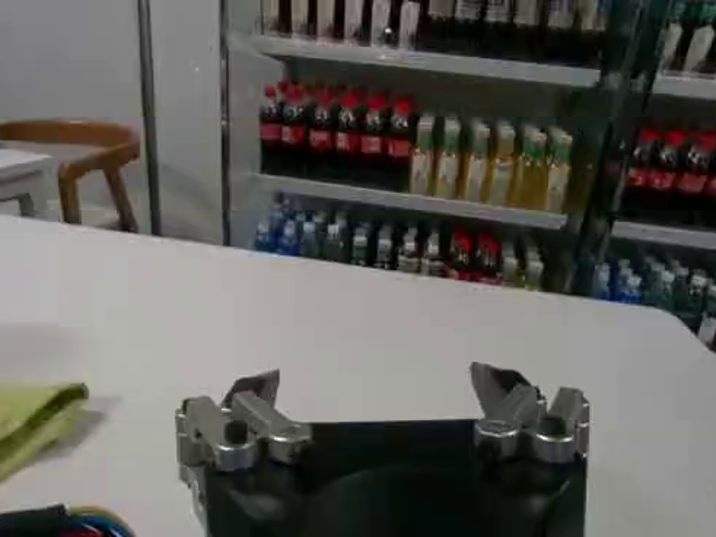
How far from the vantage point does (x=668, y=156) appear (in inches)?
47.21

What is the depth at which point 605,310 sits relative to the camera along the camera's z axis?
593mm

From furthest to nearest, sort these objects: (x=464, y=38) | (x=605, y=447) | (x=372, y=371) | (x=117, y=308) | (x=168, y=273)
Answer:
(x=464, y=38)
(x=168, y=273)
(x=117, y=308)
(x=372, y=371)
(x=605, y=447)

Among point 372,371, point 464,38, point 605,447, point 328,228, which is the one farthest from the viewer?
point 328,228

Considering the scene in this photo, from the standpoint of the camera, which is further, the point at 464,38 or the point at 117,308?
the point at 464,38

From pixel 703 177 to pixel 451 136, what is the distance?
0.64 metres

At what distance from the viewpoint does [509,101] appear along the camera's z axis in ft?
5.04

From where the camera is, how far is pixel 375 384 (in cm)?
41.1

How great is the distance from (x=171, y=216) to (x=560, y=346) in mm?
1964

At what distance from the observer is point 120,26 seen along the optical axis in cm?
190.0

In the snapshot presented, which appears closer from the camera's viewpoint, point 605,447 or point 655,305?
point 605,447

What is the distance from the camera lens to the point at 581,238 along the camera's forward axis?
1.19 meters

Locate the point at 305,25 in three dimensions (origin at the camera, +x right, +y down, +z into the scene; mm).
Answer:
(-137, -632, 1268)

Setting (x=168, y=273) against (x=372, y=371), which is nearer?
(x=372, y=371)

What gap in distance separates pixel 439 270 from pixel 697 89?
75.9 cm

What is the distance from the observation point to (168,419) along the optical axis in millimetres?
352

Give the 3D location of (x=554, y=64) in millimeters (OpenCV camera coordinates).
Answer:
(484, -499, 1180)

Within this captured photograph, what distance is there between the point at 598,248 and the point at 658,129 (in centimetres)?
37.4

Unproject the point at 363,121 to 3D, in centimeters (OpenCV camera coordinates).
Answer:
(1.6, -39.5, 131.1)

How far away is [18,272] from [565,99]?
1460 mm

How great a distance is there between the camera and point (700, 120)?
4.579ft

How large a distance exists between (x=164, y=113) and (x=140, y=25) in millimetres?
324

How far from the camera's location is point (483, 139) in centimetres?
126.1
